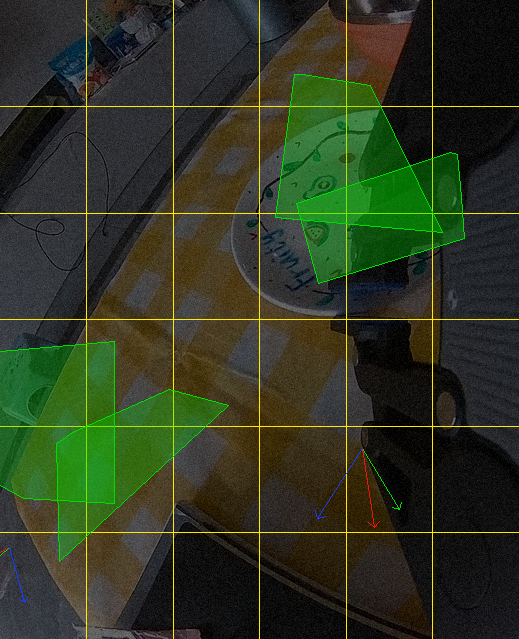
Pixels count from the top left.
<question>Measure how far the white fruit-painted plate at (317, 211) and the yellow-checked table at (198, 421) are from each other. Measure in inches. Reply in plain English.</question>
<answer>distance from the white fruit-painted plate at (317, 211) to the yellow-checked table at (198, 421) is roughly 5.1 inches</answer>
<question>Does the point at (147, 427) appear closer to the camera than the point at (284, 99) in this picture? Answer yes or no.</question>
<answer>Yes</answer>
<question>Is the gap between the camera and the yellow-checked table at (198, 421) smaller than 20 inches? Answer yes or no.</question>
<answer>Yes</answer>
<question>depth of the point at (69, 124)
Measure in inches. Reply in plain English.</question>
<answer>The range from the camera to the point at (69, 124) is 42.2 inches.</answer>
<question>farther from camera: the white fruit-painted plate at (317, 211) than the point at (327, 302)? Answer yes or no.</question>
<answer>Yes</answer>
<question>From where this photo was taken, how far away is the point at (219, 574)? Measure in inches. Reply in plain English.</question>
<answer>The point at (219, 574) has a depth from the camera of 4.8 inches.</answer>
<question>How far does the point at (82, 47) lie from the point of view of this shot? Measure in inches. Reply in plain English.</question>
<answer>Looking through the camera, the point at (82, 47) is about 40.5 inches away.</answer>
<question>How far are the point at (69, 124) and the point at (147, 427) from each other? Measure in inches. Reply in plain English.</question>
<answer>From the point at (69, 124) to the point at (147, 427) it is 51.6 inches.</answer>
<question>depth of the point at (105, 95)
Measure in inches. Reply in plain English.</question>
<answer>Looking through the camera, the point at (105, 95) is about 40.6 inches away.</answer>
